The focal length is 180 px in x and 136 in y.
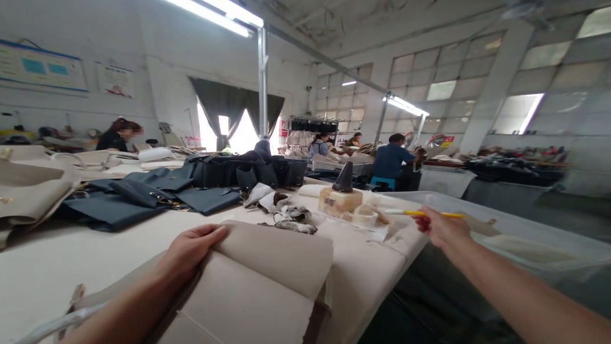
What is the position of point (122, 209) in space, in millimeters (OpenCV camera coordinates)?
(-542, 149, 486)

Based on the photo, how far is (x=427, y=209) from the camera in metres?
0.397

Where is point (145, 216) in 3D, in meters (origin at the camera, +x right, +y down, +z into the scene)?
(-0.483, 0.179, 0.500)

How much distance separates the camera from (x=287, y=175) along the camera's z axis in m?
0.989

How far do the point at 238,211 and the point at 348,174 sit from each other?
41.8 centimetres

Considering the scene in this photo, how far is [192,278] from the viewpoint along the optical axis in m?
0.219

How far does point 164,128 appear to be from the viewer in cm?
416.8

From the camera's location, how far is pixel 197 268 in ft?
0.757

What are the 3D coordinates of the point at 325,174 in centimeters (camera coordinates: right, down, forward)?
(15.2, 3.2, 148.5)

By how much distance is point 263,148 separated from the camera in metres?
0.932

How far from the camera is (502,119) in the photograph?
28.683ft

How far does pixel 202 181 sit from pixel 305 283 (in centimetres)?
81.6

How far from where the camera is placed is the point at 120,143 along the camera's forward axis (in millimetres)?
1943

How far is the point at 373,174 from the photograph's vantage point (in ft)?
10.491
